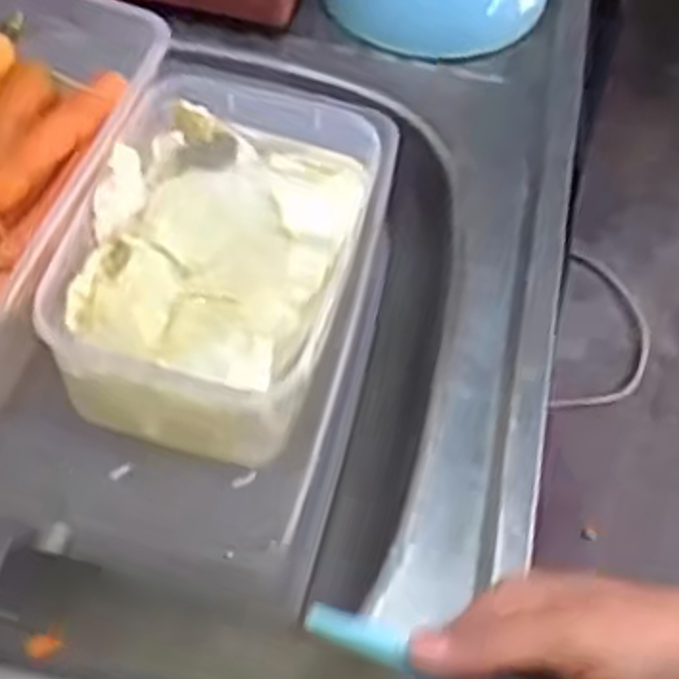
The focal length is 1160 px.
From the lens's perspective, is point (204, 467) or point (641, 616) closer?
point (641, 616)

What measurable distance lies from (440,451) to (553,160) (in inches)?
10.15

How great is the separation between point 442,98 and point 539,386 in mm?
235

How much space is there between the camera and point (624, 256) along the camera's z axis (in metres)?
1.750

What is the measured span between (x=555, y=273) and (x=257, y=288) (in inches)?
8.78

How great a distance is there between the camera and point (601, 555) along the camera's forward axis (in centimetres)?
148.4

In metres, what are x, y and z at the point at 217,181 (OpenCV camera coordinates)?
(-0.067, -0.087, 0.640)

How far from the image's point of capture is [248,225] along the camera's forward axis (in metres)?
0.617

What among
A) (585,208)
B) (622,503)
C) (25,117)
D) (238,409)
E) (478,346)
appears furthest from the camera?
(585,208)

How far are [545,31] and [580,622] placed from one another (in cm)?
56.1

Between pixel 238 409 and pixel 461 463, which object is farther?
pixel 461 463

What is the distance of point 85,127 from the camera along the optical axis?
0.631 m

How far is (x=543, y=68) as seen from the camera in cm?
83.1

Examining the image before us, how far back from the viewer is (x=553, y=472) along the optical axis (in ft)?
4.929

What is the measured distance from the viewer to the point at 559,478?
1507 mm

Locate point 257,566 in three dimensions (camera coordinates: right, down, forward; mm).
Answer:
(-40, 113, 572)

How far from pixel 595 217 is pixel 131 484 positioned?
130.4 cm

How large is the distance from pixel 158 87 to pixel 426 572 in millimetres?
300

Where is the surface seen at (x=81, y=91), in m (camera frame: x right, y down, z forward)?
(-0.142, -0.137, 0.642)

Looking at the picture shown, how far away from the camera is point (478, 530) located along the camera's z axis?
62.8 centimetres

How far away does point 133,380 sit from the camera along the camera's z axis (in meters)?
0.553

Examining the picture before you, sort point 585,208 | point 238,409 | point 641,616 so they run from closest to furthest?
point 641,616, point 238,409, point 585,208

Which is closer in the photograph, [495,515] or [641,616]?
[641,616]
